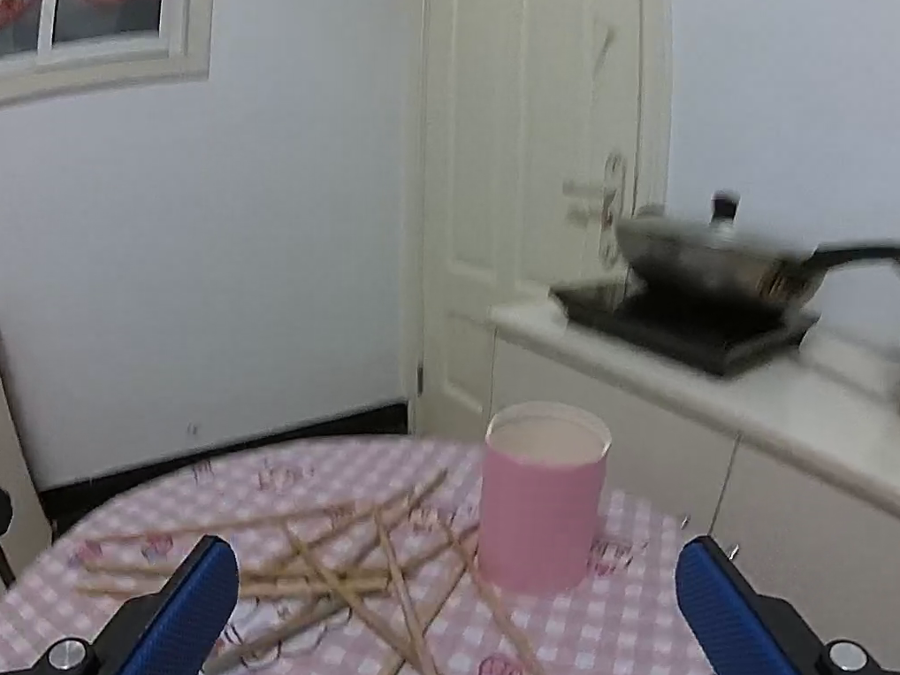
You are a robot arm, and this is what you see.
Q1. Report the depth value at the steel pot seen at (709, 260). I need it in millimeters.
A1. 587 mm.

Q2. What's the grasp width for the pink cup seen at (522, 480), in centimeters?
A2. 7.5 cm.

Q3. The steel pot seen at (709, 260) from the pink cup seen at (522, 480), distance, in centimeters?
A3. 42.8 cm.

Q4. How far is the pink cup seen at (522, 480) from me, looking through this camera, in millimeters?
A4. 319 mm.

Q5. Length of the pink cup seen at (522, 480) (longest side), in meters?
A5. 0.132 m.

